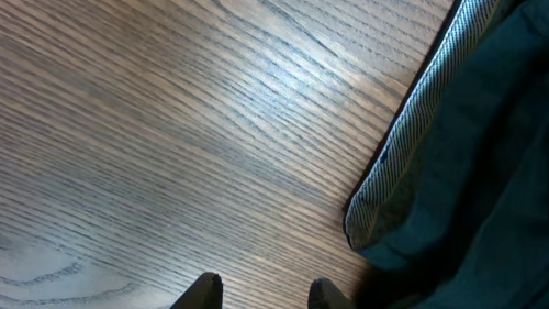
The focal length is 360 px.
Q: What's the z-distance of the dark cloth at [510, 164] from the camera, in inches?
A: Somewhere near 8.0 inches.
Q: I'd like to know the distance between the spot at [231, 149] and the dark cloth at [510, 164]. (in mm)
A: approx 157 millimetres
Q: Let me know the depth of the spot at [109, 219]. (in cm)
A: 18.1 centimetres or so.
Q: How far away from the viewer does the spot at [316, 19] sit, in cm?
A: Estimated at 18.3 centimetres.
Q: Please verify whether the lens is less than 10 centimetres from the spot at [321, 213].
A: no
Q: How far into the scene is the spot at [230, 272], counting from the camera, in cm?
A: Its depth is about 20.2 centimetres.
